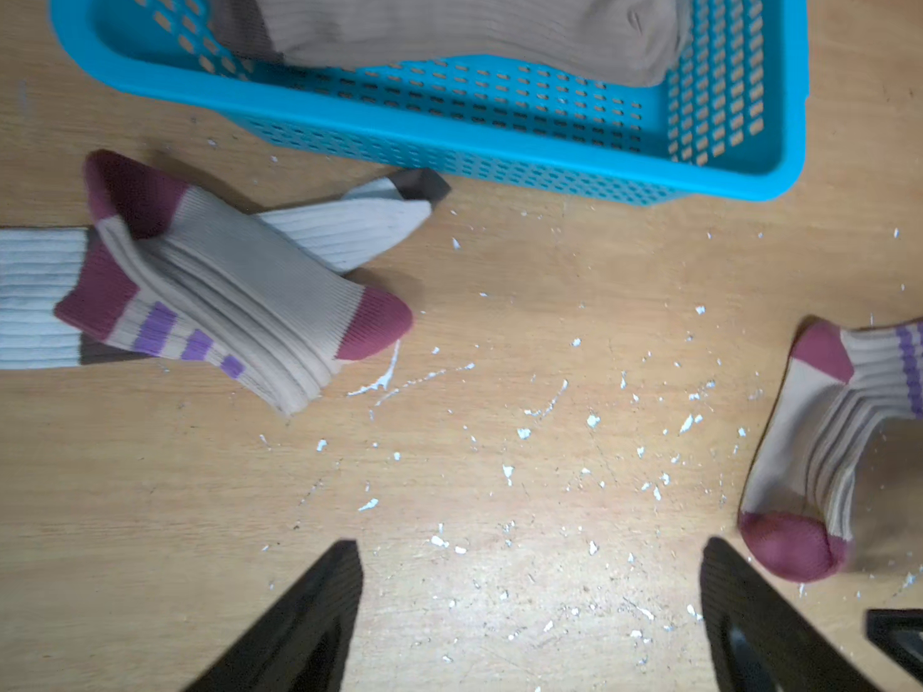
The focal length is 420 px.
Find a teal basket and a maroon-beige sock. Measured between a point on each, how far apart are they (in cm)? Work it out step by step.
Teal basket: pixel (591, 157), depth ~ 20.6 cm
Maroon-beige sock: pixel (194, 286), depth ~ 22.0 cm
Difference across the image ~ 21.3 cm
Depth difference = 22.0 - 20.6 = 1.4 cm
Straight-line distance = sqrt(difference across the image**2 + depth difference**2) = sqrt(21.3**2 + 1.4**2) = 21.3 cm
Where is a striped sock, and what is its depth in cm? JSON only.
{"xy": [370, 223], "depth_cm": 26.7}
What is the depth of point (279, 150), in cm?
27.7
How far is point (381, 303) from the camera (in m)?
0.253
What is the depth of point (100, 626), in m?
0.230
